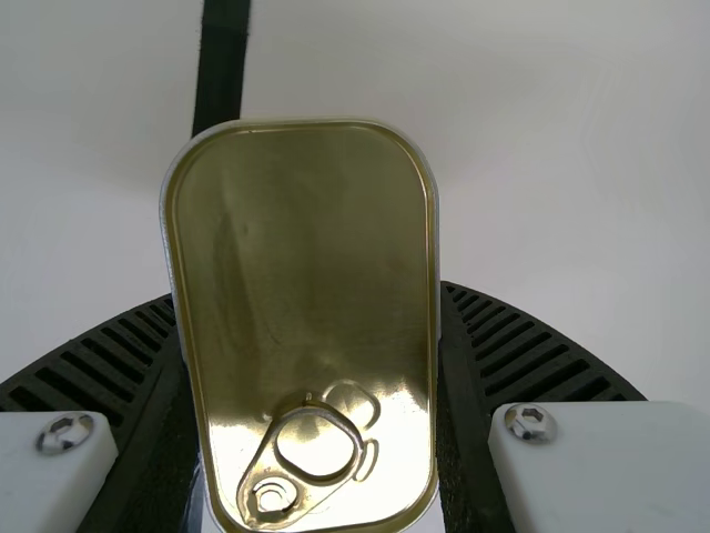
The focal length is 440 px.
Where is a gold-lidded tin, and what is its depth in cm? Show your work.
Pixel: (300, 222)
Endpoints: (179, 325), (437, 325)
Size in the image = 437 − 179 = 258 px
True size ≈ 5.3 cm
Depth = focal length × true size / size in the image = 440 × 5.3 / 258 = 9.0 cm
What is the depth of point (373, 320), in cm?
9.1
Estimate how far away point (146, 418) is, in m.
0.073
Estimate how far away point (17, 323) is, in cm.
18.0
